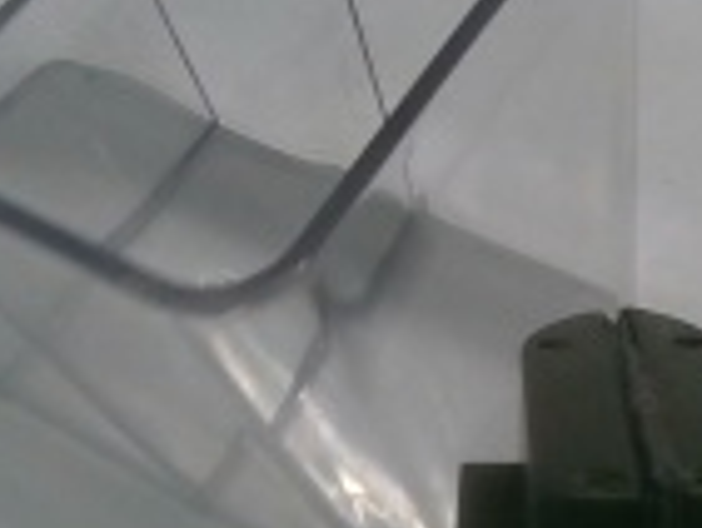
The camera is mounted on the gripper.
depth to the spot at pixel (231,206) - 18.7 cm
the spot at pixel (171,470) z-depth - 16.2 cm
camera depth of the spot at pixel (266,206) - 18.6 cm
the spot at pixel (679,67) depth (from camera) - 18.5 cm
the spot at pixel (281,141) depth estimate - 19.3 cm
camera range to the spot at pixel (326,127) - 19.4 cm
